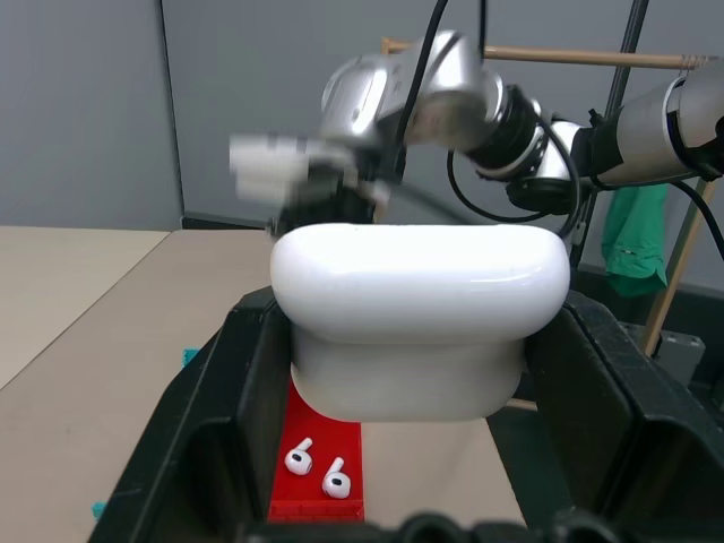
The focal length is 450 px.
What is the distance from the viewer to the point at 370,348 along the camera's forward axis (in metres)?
0.082

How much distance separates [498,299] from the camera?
7.2 centimetres

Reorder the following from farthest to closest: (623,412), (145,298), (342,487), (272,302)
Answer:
1. (145,298)
2. (342,487)
3. (272,302)
4. (623,412)

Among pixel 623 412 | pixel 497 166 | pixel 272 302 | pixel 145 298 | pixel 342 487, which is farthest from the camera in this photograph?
pixel 145 298

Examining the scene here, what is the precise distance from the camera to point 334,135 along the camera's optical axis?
10.68 inches

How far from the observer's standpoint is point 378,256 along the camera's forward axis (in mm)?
75

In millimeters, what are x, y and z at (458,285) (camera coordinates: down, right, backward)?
(2, 16, -72)

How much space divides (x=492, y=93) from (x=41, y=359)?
0.429 metres

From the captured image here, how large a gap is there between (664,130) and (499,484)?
0.843 ft

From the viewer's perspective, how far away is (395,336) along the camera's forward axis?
3.01 inches

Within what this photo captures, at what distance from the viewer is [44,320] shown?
0.442 meters

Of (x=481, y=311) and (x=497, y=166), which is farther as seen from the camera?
(x=497, y=166)

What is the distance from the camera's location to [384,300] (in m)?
0.073

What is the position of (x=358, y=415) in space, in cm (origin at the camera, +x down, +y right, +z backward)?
(2.9, -0.1, -9.1)

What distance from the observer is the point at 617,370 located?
63 millimetres

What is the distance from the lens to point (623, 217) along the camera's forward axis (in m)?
0.883

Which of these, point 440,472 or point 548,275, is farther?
point 440,472

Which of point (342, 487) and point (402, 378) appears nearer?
point (402, 378)

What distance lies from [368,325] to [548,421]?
0.120 feet

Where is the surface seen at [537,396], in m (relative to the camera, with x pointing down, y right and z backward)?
(0.023, 0.033, -0.084)

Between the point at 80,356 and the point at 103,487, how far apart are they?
0.164 meters

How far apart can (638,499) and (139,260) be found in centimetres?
62.4

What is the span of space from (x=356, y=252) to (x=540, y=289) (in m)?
0.030
